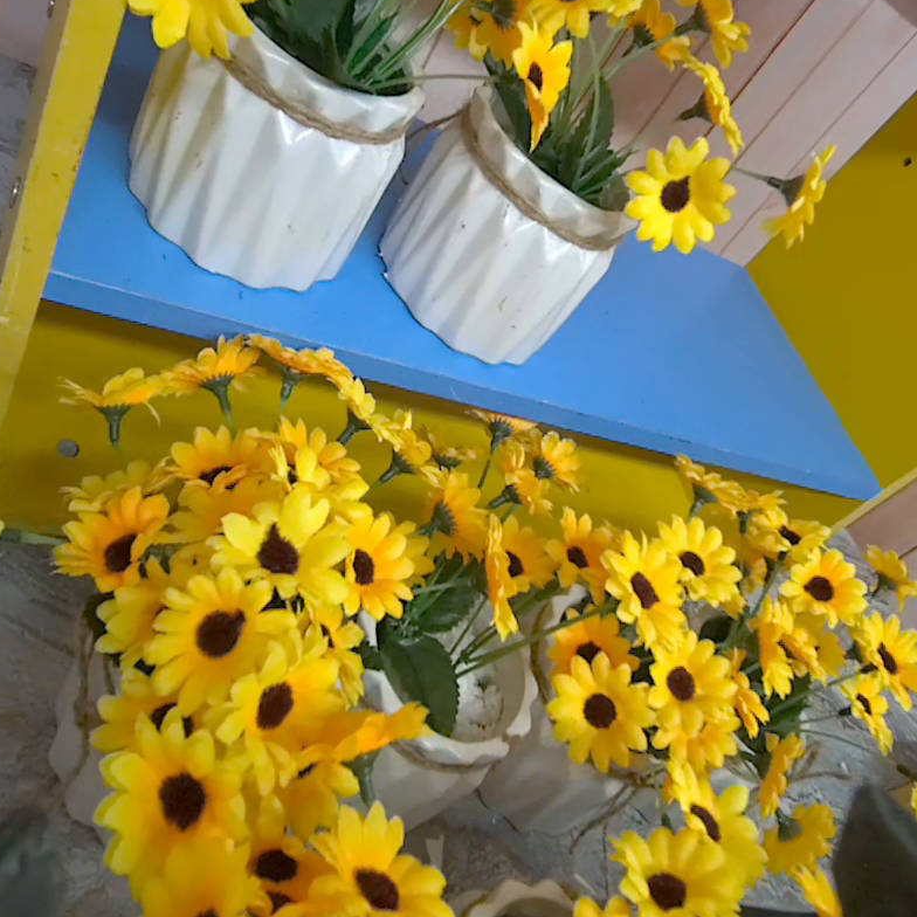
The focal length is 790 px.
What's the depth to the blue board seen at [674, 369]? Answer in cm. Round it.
That's 44 centimeters.

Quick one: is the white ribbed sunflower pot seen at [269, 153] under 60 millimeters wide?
no

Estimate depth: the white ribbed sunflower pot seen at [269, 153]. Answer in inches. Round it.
The camera is 10 inches from the white ribbed sunflower pot seen at [269, 153].

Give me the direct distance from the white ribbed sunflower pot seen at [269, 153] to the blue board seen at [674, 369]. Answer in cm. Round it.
I get 27 centimeters.

